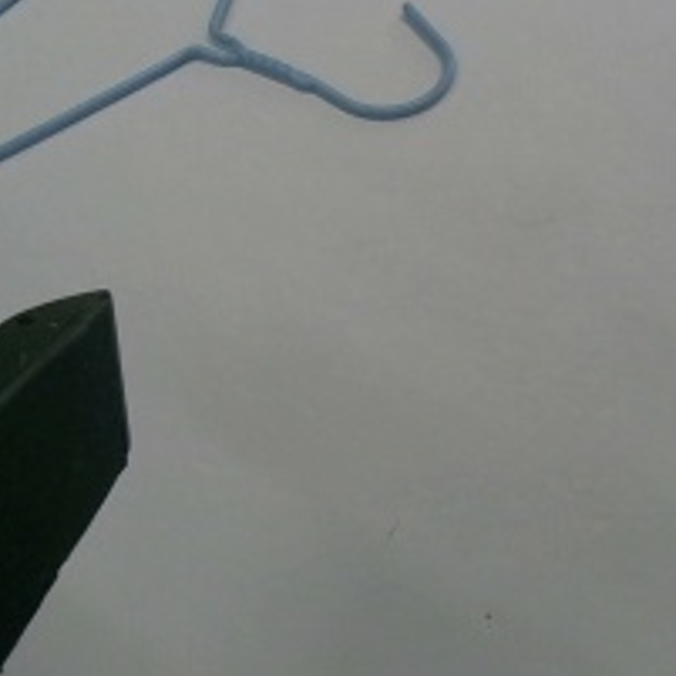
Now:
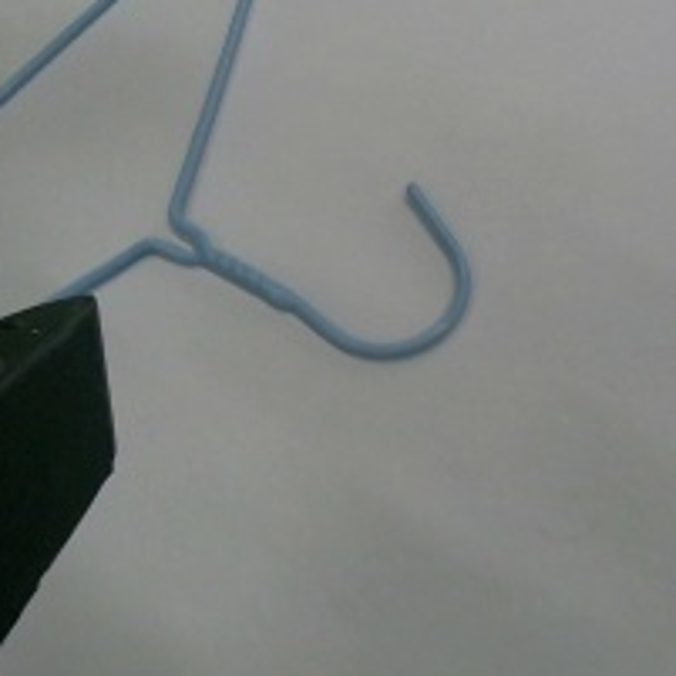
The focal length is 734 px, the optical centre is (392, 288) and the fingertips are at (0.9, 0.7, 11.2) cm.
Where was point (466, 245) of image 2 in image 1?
[454, 45]
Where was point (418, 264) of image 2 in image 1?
[414, 57]
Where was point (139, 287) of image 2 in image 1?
[184, 84]
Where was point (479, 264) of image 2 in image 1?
[464, 57]
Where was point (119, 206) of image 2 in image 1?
[166, 28]
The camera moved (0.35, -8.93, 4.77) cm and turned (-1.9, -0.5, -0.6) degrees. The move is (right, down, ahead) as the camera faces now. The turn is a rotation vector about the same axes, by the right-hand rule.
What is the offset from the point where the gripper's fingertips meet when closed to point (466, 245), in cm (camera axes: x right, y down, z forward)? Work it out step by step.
Same point in image 1: (454, 45)
Lens distortion: small
Without the rotation = (454, 45) rotated by (1.9, 0.5, 0.6) degrees = (464, 18)
Parallax in y = 18 - 245 = -227 px
Pixels from centre = 18 - 288 = -270 px
Depth = (focal length * move down - pixels from centre * move ahead) / parallax = (734 * (-8.93) - (-270) * 4.77) / (-227) = (-6554.62 - (-1287.9)) / (-227) = -5266.72 / (-227) = 23.2 cm
Right of the camera = (x - centre x) * depth / focal length = (466 - 392) * 23.2 / 734 = 2.3 cm
Down from the camera = (y - centre y) * depth / focal length = (245 - 288) * 23.2 / 734 = -1.4 cm
From the fingertips = (right, down, depth) - fingertips = (2.3, -1.4, 23.2) - (0.9, 0.7, 11.2) = (1.4, -2.1, 12.0) cm
Would closing now pinch that exact spot? no
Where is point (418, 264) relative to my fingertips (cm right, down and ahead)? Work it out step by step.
Same point in image 1: (414, 57)
Lens distortion: small
Without the rotation = (414, 57) rotated by (1.9, 0.5, 0.6) degrees = (423, 30)
Parallax in y = 30 - 264 = -234 px
Pixels from centre = 30 - 288 = -258 px
Depth = (focal length * move down - pixels from centre * move ahead) / parallax = (734 * (-8.93) - (-258) * 4.77) / (-234) = (-6554.62 - (-1230.66)) / (-234) = -5323.96 / (-234) = 22.8 cm
Right of the camera = (x - centre x) * depth / focal length = (418 - 392) * 22.8 / 734 = 0.8 cm
Down from the camera = (y - centre y) * depth / focal length = (264 - 288) * 22.8 / 734 = -0.7 cm
From the fingertips = (right, down, depth) - fingertips = (0.8, -0.7, 22.8) - (0.9, 0.7, 11.2) = (-0.1, -1.4, 11.6) cm
Would closing now pinch that exact spot? no
